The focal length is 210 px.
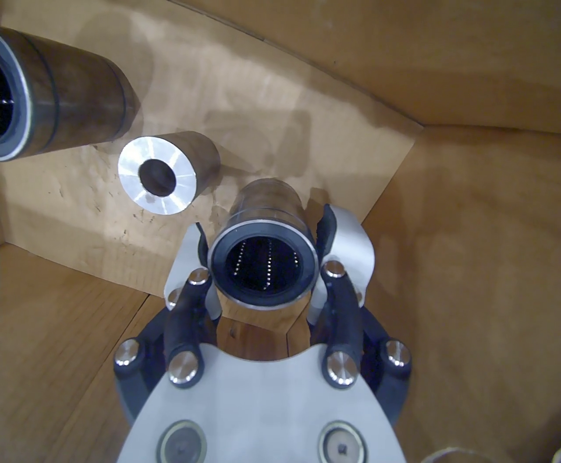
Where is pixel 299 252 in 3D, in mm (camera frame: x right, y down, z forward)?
(12, 13, 89)

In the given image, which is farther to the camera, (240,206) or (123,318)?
(123,318)

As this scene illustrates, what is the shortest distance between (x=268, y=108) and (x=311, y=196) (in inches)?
2.54

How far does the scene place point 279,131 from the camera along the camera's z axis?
5.26 inches

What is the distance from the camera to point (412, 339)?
0.090 metres

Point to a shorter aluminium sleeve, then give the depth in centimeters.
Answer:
(161, 180), 10.8 centimeters

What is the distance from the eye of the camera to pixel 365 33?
0.219 ft

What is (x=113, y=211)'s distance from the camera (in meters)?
0.159

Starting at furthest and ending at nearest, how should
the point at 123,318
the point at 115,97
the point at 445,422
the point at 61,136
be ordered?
the point at 123,318 → the point at 115,97 → the point at 61,136 → the point at 445,422

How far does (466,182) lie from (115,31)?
203mm

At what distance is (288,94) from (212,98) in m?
0.046

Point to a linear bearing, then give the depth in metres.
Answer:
(263, 262), 0.103 metres

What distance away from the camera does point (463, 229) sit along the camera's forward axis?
85 mm

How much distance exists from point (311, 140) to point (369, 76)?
4.7cm

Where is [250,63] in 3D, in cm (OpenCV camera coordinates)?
(-1.2, -9.2, 11.8)

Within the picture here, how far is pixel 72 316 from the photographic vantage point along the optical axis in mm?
150

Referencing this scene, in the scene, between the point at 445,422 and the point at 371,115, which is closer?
the point at 445,422

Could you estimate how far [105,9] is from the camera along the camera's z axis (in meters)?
0.105

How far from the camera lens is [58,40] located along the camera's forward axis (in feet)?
0.364
